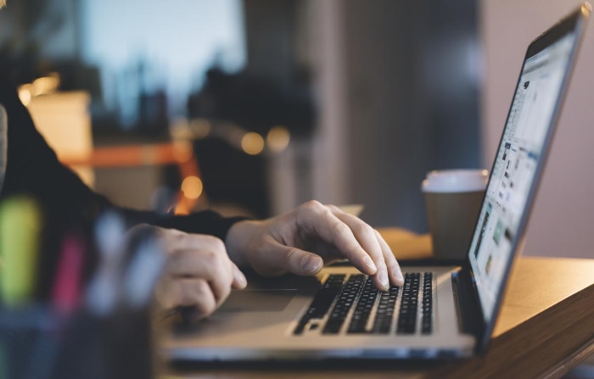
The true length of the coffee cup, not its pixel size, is 4.0 inches.
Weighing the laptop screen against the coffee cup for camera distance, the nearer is the laptop screen.
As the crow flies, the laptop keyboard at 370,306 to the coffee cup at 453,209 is 12.6 inches.
